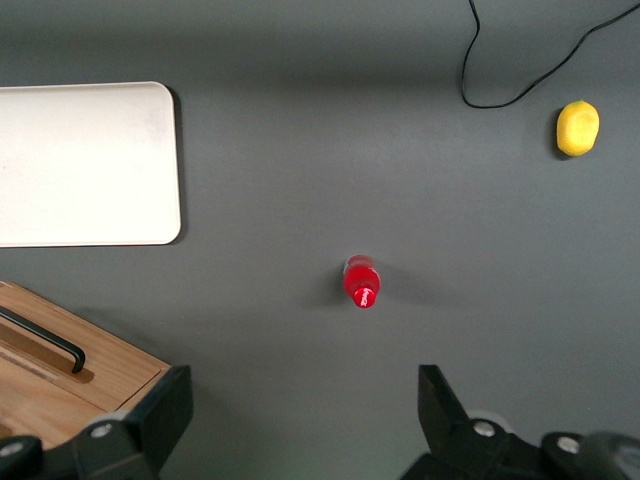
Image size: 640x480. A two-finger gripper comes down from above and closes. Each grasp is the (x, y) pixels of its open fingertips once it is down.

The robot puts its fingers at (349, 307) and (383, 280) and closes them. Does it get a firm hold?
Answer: Yes

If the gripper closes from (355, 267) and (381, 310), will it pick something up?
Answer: Yes

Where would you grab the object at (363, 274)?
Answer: [[342, 273], [384, 309]]

